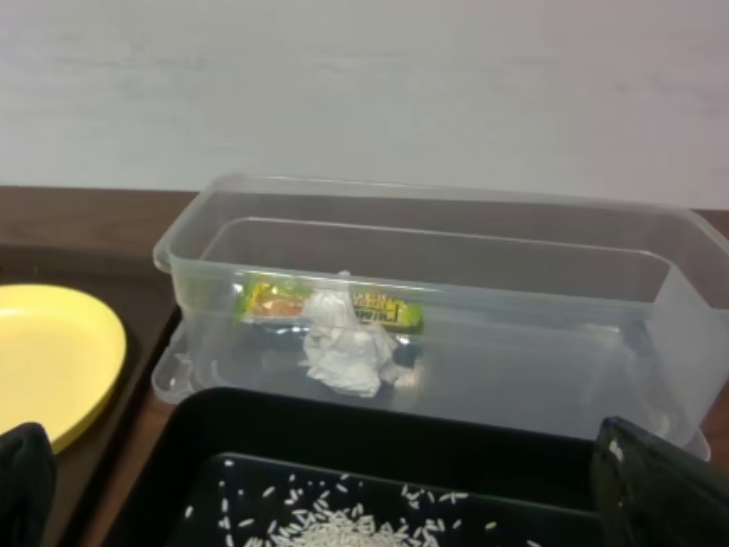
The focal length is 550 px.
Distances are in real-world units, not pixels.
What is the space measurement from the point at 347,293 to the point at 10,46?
483 mm

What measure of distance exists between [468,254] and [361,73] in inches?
9.66

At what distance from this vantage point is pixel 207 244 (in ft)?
1.09

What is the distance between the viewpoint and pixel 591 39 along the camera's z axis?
20.86 inches

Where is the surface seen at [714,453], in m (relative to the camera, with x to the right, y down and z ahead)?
(0.197, 0.102, 0.327)

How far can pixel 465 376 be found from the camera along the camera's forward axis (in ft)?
1.11

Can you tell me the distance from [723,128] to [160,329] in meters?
0.57

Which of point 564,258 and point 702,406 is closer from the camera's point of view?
point 702,406

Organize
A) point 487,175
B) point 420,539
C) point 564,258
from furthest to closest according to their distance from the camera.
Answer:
point 487,175
point 564,258
point 420,539

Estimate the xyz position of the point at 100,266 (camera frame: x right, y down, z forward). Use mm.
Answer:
(-223, -6, 441)

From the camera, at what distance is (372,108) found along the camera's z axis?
557 mm

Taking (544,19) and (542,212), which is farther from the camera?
(544,19)

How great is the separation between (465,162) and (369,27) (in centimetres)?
16.9

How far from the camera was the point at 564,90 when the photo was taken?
21.80 inches

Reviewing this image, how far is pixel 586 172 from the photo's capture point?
0.60 metres

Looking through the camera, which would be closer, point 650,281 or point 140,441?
point 140,441

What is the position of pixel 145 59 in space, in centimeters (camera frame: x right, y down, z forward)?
(-21.9, -21.4, 52.4)

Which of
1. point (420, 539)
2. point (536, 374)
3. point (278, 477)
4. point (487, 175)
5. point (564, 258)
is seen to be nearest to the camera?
point (420, 539)

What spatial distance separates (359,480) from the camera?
0.934ft

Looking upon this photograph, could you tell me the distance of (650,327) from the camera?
0.30m

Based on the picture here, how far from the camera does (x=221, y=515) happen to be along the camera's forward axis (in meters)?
0.26

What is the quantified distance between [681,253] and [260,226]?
26.8cm

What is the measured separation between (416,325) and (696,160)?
462 mm
